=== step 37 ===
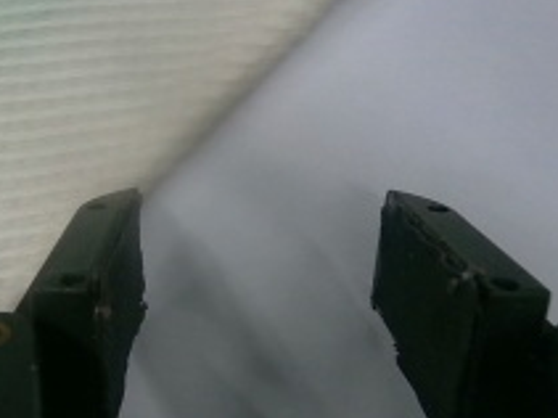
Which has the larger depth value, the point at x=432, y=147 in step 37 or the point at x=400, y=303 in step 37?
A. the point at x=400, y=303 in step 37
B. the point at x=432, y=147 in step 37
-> B
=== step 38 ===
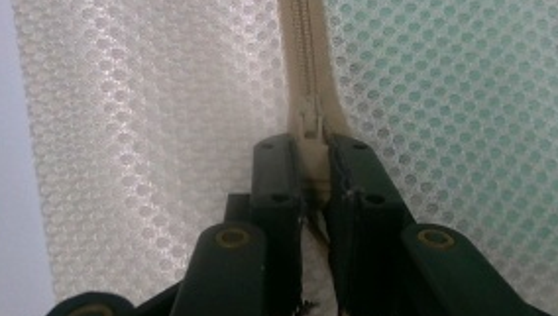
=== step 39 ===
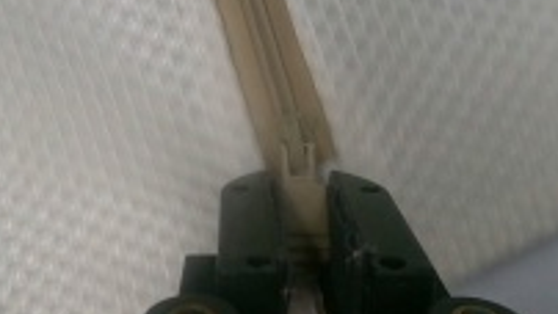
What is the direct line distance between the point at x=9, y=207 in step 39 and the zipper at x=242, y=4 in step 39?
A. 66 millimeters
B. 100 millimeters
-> A
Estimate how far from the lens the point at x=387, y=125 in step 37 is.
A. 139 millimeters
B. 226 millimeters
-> A
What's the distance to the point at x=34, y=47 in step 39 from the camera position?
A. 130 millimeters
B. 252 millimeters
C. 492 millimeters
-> A
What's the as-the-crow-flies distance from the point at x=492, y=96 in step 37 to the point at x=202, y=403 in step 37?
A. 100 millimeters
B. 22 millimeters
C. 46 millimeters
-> A
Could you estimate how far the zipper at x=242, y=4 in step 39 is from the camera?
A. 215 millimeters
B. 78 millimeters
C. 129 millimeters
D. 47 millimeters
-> C
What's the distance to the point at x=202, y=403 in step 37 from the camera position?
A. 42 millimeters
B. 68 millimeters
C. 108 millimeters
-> C
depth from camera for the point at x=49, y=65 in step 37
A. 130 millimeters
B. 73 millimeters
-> A
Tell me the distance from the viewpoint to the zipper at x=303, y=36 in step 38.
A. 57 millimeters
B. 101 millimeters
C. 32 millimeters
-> B
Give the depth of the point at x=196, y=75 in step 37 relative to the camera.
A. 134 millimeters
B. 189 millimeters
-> A
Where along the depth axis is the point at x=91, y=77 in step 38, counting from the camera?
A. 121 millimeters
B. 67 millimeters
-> A
